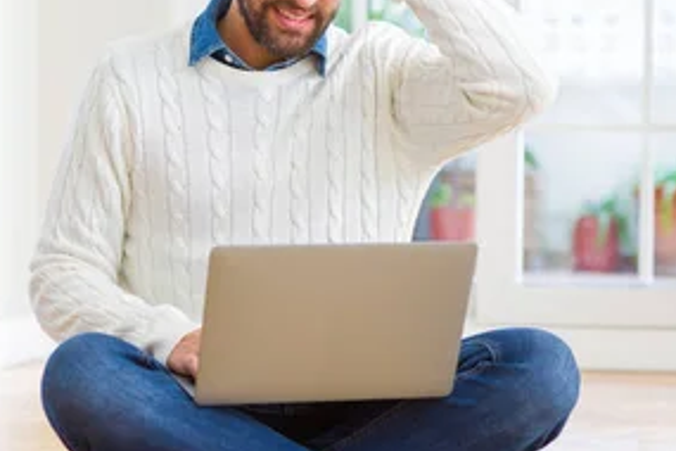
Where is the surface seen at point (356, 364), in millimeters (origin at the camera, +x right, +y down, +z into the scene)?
(23, 166, 2366)

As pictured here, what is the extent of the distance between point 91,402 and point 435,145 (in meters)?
0.59

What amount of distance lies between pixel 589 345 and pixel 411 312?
297cm

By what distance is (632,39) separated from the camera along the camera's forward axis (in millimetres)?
5347

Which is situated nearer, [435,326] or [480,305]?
[435,326]

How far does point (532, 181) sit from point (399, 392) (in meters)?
3.12

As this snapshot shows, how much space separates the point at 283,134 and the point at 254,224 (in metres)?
0.13

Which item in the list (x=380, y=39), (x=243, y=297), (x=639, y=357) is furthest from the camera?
(x=639, y=357)

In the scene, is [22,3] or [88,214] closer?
[88,214]

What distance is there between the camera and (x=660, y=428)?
13.1ft

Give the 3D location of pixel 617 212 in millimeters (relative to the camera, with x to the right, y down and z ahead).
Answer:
(765, -36, 5382)

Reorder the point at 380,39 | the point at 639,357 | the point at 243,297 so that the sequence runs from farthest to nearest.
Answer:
the point at 639,357, the point at 380,39, the point at 243,297

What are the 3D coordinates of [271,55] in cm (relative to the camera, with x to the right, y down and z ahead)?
(-9, -23, 263)

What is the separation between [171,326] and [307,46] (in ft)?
1.35

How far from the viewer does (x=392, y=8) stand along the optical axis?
6.45 meters

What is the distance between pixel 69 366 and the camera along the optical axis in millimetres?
2448

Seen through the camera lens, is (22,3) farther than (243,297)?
Yes

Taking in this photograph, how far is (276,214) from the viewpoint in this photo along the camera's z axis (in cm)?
261

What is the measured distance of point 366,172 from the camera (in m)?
2.66

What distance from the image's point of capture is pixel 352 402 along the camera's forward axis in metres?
2.62

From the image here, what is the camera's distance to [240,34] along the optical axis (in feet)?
8.75

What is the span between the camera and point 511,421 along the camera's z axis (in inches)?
101

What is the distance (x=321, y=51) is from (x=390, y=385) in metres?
0.51
